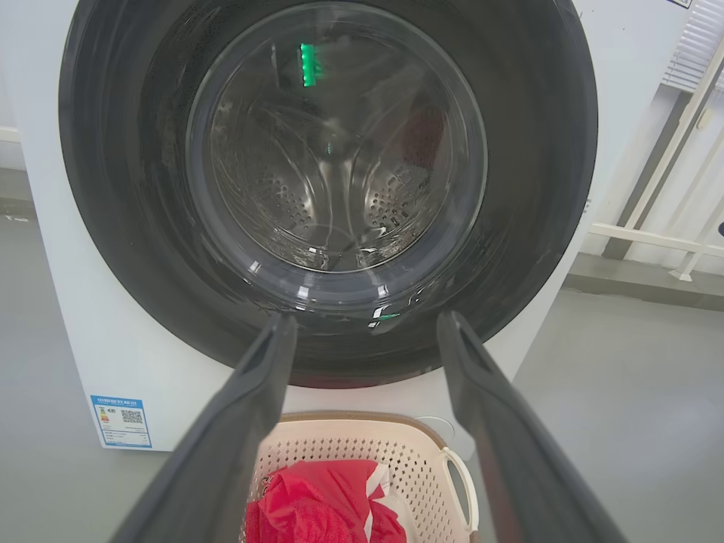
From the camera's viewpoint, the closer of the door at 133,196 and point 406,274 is the door at 133,196.
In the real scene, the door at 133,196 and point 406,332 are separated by 0.309 m, point to point.
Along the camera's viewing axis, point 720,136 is 1.238 m out.
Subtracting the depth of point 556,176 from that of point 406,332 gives 0.088 m.
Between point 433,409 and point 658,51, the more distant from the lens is point 433,409.
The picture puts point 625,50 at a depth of 0.318 m.
